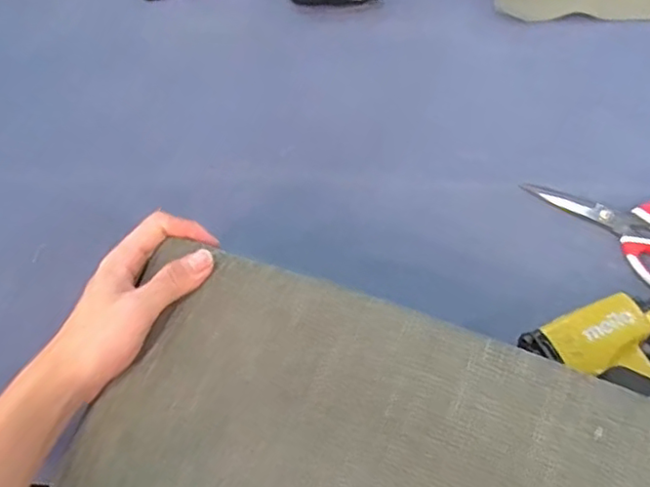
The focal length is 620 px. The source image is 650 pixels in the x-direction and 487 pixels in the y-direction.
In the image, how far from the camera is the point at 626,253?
53.1cm

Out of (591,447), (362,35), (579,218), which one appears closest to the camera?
(591,447)

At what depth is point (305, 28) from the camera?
68.0 cm

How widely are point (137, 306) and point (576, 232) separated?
14.95 inches

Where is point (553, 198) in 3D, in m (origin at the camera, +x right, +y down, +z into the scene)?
(0.212, -0.042, 0.576)

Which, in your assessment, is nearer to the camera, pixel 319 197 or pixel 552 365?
pixel 552 365

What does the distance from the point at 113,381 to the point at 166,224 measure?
0.375ft

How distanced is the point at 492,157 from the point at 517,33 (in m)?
0.156

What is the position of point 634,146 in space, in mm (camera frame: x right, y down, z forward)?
(300, -94, 600)

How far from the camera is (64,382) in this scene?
405 mm

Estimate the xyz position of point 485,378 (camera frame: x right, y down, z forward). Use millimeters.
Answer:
(101, 84, 395)

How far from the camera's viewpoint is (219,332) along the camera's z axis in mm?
428

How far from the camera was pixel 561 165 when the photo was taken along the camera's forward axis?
59.8 cm

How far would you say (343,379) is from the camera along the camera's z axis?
408mm

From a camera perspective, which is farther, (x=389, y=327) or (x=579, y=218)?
(x=579, y=218)

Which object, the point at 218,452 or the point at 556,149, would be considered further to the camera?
the point at 556,149

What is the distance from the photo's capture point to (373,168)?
2.005 ft

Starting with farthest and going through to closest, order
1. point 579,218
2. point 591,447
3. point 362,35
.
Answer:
1. point 362,35
2. point 579,218
3. point 591,447

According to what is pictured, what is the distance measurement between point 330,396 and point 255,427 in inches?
2.08

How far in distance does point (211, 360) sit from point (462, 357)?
0.165 meters

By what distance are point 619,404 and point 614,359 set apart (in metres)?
0.080

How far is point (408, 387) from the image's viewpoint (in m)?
0.400

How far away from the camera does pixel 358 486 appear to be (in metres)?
0.392
